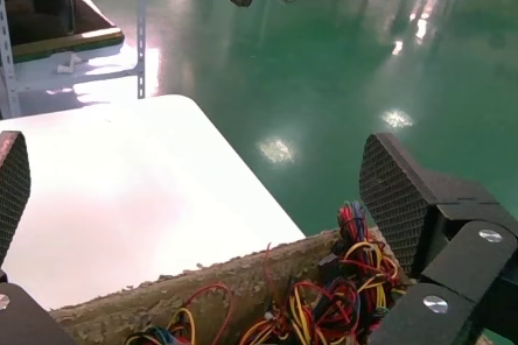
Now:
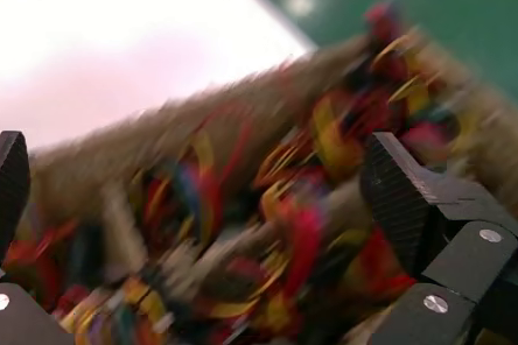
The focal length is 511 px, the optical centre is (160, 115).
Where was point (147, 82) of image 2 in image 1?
[133, 231]
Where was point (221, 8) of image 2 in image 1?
[206, 167]
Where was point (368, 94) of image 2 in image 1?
[334, 282]
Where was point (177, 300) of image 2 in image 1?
out of view
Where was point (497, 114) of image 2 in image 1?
hidden
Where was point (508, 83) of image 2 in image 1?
hidden
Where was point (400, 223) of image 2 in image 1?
on the gripper
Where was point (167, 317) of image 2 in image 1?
out of view
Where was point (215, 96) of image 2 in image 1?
[201, 268]
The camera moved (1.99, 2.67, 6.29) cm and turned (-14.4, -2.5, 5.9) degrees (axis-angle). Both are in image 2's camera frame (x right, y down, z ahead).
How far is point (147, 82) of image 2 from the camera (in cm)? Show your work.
Match in image 1: (133, 231)
Lens distortion: small
Without the rotation = (133, 231) rotated by (14.4, 2.5, -5.9) degrees = (161, 102)
Parallax in y = 102 - 82 = 20 px
Pixels from centre = 102 - 115 = -13 px
Depth = (focal length × move down - pixels from centre × move ahead) / parallax = (511 × 2.67 - (-13) × 6.29) / 20 = (1364.37 - (-81.77)) / 20 = 1446.14 / 20 = 72.3 cm
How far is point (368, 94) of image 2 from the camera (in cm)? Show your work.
Match in image 1: (334, 282)
Lens distortion: small
Without the rotation = (334, 282) rotated by (14.4, 2.5, -5.9) degrees = (360, 131)
Parallax in y = 131 - 94 = 37 px
Pixels from centre = 131 - 115 = 16 px
Depth = (focal length × move down - pixels from centre × move ahead) / parallax = (511 × 2.67 - 16 × 6.29) / 37 = (1364.37 - 100.64) / 37 = 1263.73 / 37 = 34.2 cm
